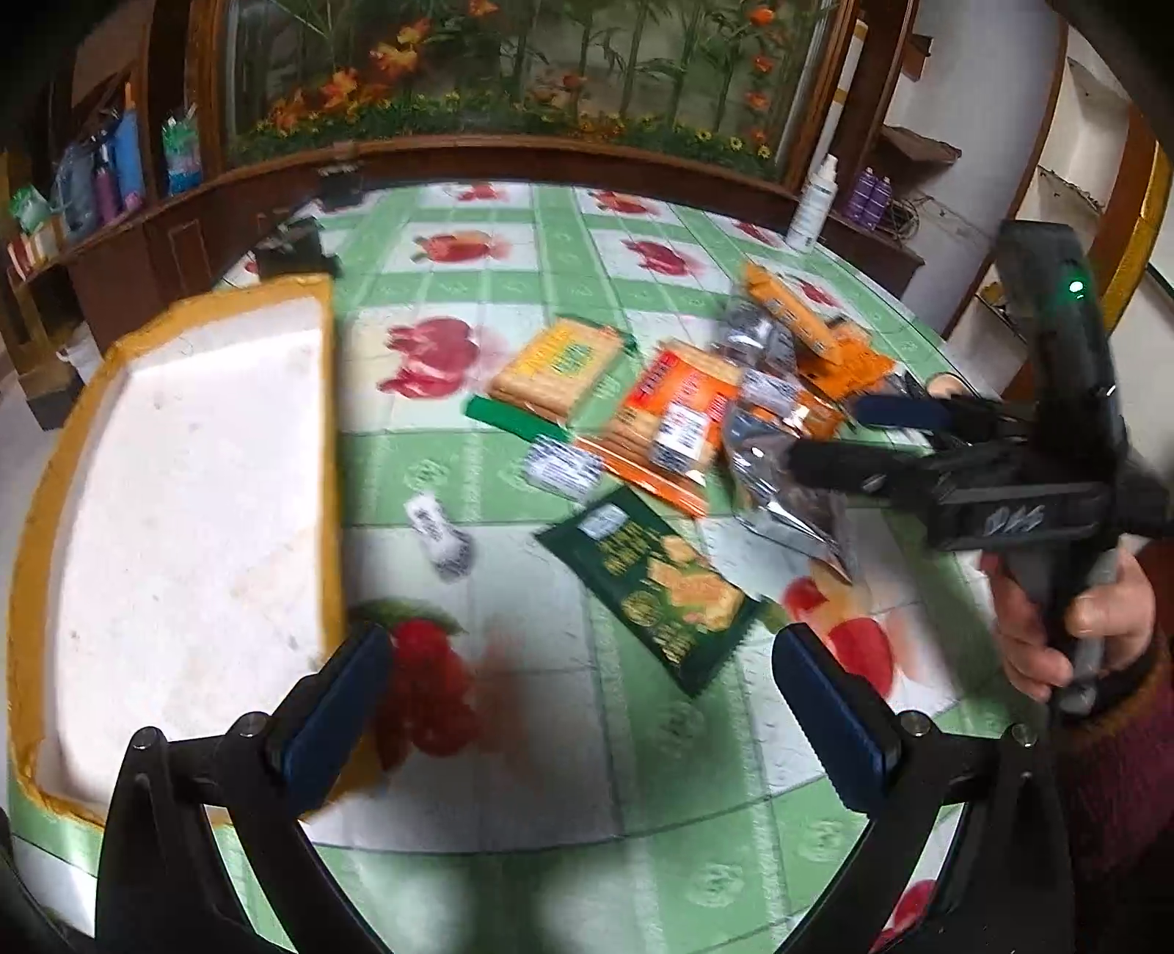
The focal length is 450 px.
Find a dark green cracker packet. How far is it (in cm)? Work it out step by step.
Position in the image: (652, 583)
Opposite edges: (587, 506), (731, 655)
Span in pixels = √((731 - 587)² + (655 - 506)²) = 207 px
Physical span ≈ 9.2 cm
Depth = focal length · physical span / span in pixels = 450 · 9.2 / 207 = 20.0 cm
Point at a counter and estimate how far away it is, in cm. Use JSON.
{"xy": [660, 770], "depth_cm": 14.4}
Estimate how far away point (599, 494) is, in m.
0.219
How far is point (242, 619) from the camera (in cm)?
14.4
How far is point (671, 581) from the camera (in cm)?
18.5
